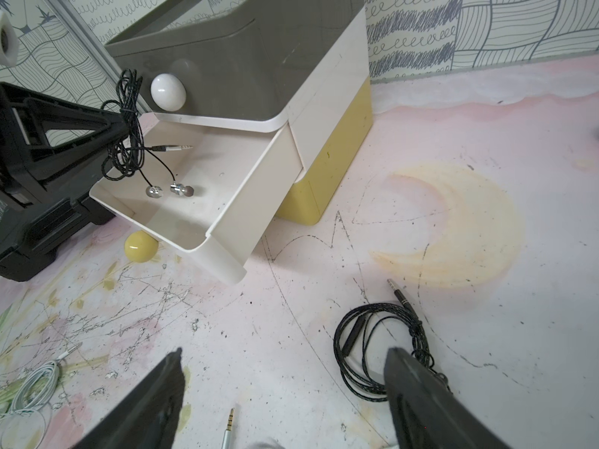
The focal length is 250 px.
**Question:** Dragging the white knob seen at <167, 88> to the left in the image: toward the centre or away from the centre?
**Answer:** away from the centre

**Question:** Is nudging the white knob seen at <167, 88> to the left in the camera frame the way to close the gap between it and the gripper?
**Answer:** no

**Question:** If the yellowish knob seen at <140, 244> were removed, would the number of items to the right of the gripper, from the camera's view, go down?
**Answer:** no

